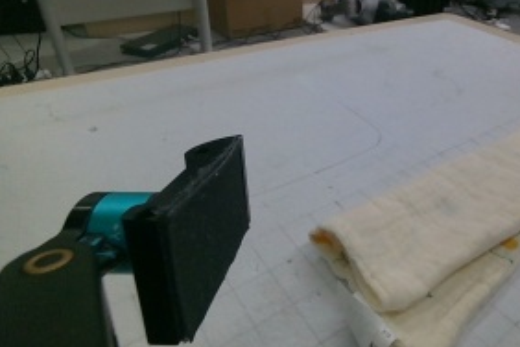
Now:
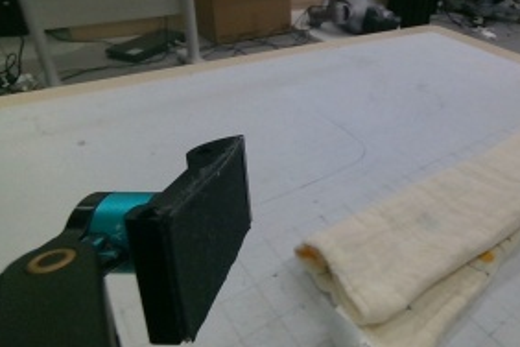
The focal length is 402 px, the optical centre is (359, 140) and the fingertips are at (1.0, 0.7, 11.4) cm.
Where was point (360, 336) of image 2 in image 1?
[379, 324]
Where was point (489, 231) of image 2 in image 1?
[513, 217]
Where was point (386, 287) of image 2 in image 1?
[406, 274]
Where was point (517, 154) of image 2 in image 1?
out of view
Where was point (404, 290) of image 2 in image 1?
[425, 277]
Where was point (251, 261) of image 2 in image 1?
[264, 246]
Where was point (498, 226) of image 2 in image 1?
out of view
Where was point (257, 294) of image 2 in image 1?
[271, 280]
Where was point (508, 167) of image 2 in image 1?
out of view
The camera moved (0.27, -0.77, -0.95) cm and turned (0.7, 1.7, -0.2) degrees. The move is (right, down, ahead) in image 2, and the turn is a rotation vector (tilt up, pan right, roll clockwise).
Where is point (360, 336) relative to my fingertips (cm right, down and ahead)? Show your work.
Match in image 1: (379, 324)
Lens distortion: small
With the camera's turn undone = (379, 324) rotated by (-0.7, -1.7, 0.2) degrees = (366, 330)
Parallax in x = 366 − 360 = 6 px, too small to triangulate
Estimated depth ≈ 17.9 cm
Right of the camera = (x − centre x) × depth / focal length = (360 − 359) × 17.9 / 402 = 0.0 cm
Down from the camera = (y − centre y) × depth / focal length = (336 − 140) × 17.9 / 402 = 8.7 cm
From the fingertips = (right, down, depth) − fingertips = (0.0, 8.7, 17.9) − (1.0, 0.7, 11.4) = (-1.0, 8.0, 6.5) cm
Between the fingers? no
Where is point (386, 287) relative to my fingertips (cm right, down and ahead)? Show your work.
Match in image 1: (406, 274)
Lens distortion: small
With the camera's turn undone = (406, 274) rotated by (-0.7, -1.7, 0.2) degrees = (394, 279)
Parallax in x = 394 − 386 = 8 px, too small to triangulate
Estimated depth ≈ 19.6 cm
Right of the camera = (x − centre x) × depth / focal length = (386 − 359) × 19.6 / 402 = 1.3 cm
Down from the camera = (y − centre y) × depth / focal length = (287 − 140) × 19.6 / 402 = 7.2 cm
From the fingertips = (right, down, depth) − fingertips = (1.3, 7.2, 19.6) − (1.0, 0.7, 11.4) = (0.3, 6.5, 8.2) cm
Between the fingers? no
